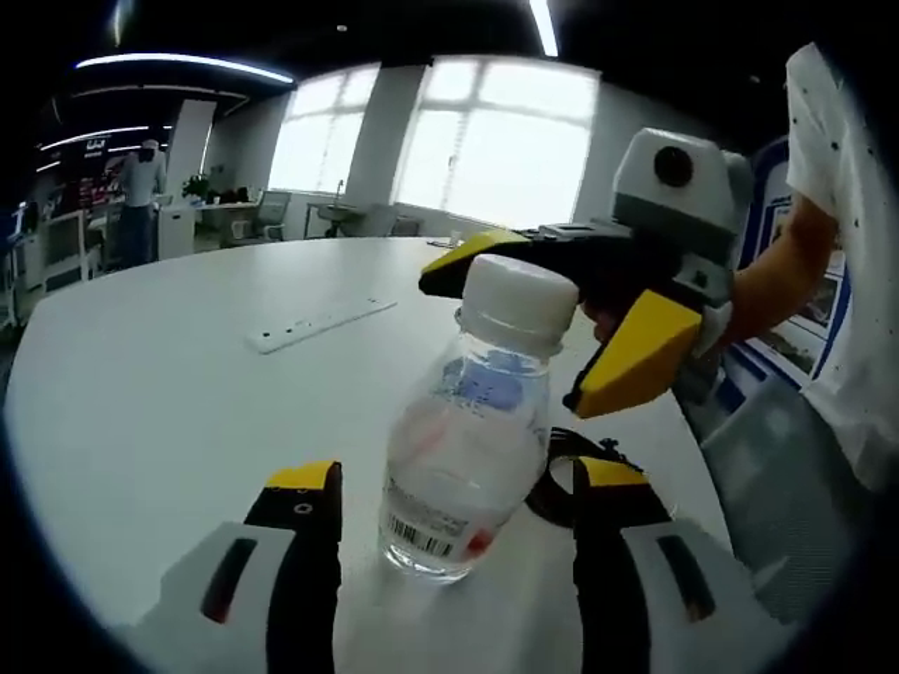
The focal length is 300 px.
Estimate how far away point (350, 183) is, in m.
2.862
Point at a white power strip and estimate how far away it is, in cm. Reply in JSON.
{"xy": [316, 326], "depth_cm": 39.1}
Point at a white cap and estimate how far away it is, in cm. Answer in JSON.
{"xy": [517, 296], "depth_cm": 6.9}
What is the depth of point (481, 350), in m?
0.077
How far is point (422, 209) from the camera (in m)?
2.685
